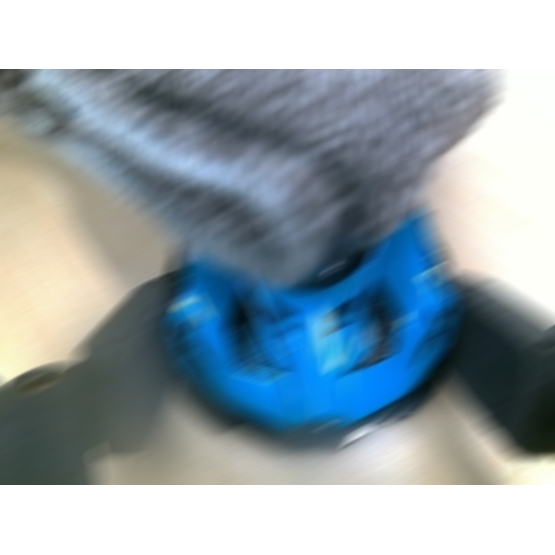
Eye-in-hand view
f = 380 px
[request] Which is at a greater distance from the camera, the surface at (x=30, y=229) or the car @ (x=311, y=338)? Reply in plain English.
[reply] The surface at (x=30, y=229), I'd say.
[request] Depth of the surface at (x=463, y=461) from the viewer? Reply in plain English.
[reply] 91 mm.
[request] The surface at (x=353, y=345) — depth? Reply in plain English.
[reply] The depth is 73 mm.
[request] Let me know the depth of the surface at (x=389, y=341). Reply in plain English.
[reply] About 74 mm.
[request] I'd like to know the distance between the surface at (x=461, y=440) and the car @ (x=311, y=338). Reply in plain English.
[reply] 53 mm or so.
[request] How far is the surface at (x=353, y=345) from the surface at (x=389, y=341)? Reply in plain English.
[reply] Roughly 7 mm.
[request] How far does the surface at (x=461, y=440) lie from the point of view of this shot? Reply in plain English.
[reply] About 93 mm.
